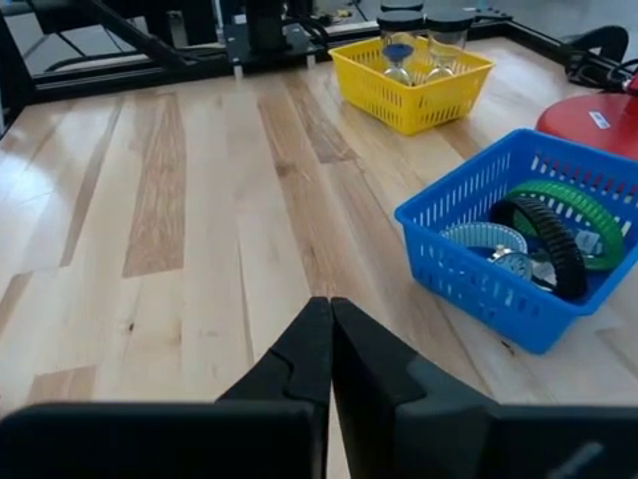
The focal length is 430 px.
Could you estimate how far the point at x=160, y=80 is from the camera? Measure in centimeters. 61.5 centimeters
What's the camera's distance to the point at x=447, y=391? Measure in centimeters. 6.2 centimeters
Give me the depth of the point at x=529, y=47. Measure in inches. 25.4 inches
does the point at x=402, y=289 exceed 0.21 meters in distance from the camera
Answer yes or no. yes
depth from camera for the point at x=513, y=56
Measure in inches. 24.5 inches
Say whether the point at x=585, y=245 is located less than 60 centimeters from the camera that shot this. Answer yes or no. yes
